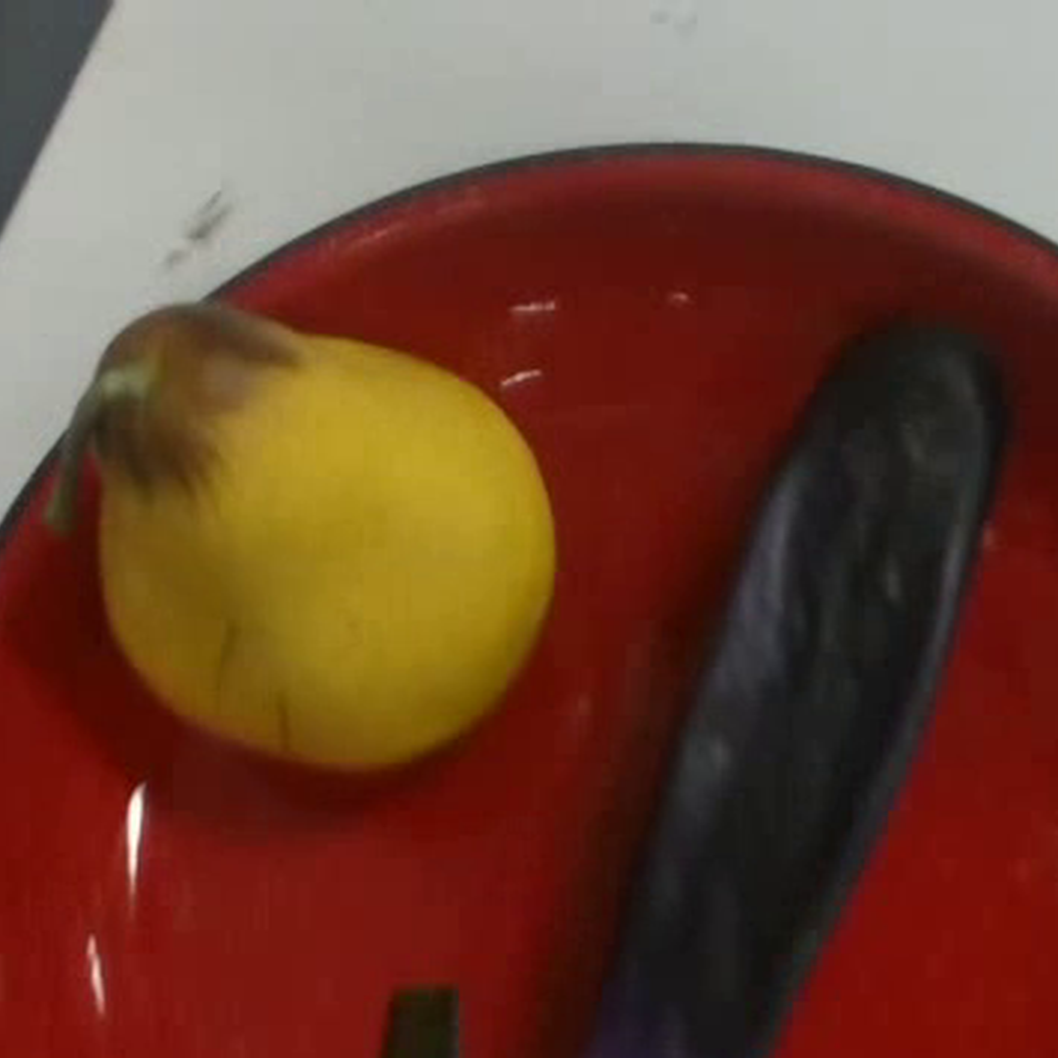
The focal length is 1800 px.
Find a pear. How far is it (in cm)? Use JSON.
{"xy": [317, 552], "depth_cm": 28.2}
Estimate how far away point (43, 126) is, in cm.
39.0
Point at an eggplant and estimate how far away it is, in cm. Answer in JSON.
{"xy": [797, 776], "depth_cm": 29.9}
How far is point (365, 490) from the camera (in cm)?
28.3
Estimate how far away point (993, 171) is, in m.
0.360
